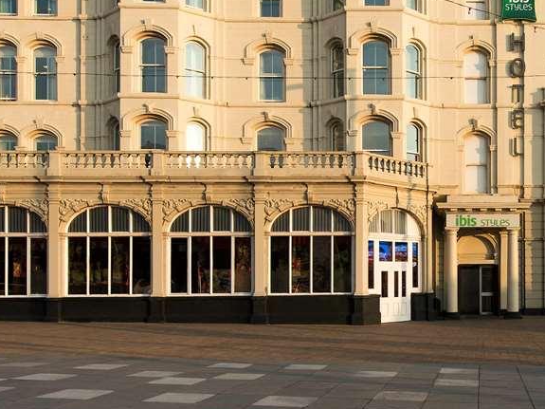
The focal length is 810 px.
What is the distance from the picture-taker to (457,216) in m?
29.7

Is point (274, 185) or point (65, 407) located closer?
point (65, 407)

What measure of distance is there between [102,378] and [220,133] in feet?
65.7

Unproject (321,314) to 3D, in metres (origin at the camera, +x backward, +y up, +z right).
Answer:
(-26.96, -3.64, 1.64)

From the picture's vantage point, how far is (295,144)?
106 feet

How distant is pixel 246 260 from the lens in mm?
27467

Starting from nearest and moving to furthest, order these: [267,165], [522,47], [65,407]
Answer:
[65,407] → [267,165] → [522,47]

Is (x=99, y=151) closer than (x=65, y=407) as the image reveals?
No

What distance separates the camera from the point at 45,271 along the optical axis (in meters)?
28.2

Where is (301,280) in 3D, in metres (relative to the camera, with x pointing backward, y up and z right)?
(-27.30, -2.54, 0.99)

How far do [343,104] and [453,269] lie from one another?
7581 millimetres

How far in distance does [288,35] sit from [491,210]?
1067cm

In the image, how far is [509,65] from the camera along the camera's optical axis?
3219cm

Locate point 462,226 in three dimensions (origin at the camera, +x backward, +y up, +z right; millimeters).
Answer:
(-29667, -807, 7012)

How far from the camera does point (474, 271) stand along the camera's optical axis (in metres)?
31.8

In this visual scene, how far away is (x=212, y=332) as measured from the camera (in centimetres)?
2305

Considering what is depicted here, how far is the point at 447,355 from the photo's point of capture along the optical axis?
17.3 metres

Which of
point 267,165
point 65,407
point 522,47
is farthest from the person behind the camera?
point 522,47

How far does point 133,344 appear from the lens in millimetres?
19539

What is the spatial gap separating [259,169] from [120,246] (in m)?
5.36

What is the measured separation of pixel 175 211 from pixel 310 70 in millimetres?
8739

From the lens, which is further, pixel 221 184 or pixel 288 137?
pixel 288 137

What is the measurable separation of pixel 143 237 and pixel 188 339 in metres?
7.54
